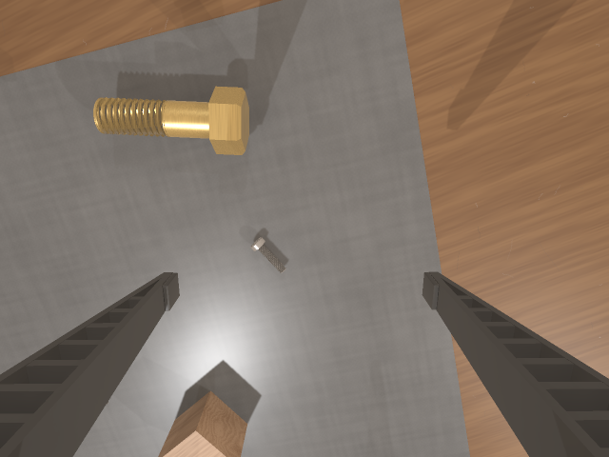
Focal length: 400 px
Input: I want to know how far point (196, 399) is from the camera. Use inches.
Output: Around 11.4 in
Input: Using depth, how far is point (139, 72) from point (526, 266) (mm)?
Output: Around 263 mm
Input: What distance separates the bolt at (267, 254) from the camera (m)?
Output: Around 0.253 m
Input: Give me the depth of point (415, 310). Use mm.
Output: Around 268 mm
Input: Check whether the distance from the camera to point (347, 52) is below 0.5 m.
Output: Yes
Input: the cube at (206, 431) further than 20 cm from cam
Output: Yes
